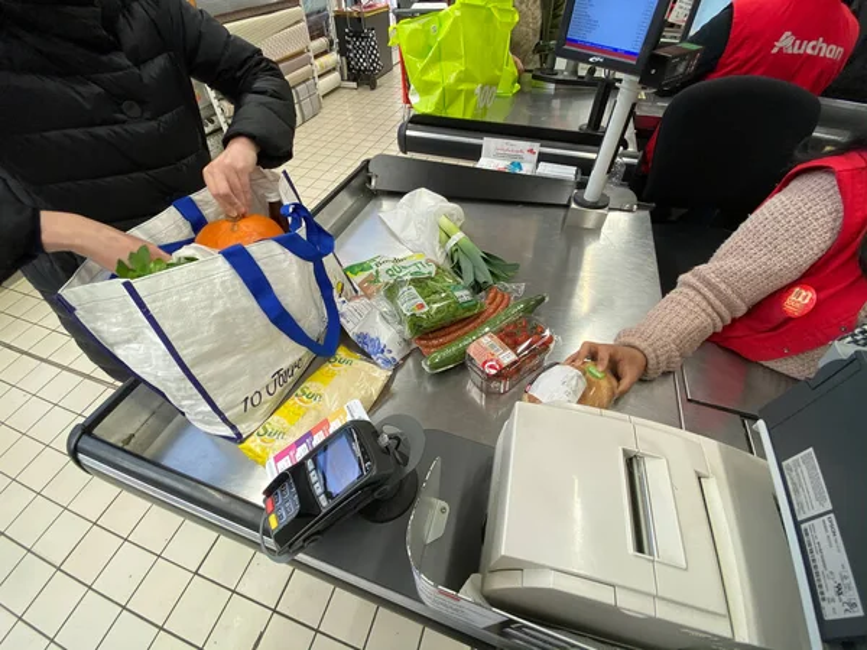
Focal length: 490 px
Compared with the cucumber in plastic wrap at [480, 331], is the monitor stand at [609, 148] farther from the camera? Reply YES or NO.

YES

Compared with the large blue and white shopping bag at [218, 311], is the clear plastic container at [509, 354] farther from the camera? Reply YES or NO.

YES

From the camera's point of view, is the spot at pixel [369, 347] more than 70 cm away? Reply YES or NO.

YES

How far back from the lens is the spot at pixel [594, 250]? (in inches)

50

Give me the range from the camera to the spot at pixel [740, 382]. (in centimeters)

100

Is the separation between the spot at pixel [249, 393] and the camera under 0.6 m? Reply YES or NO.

NO

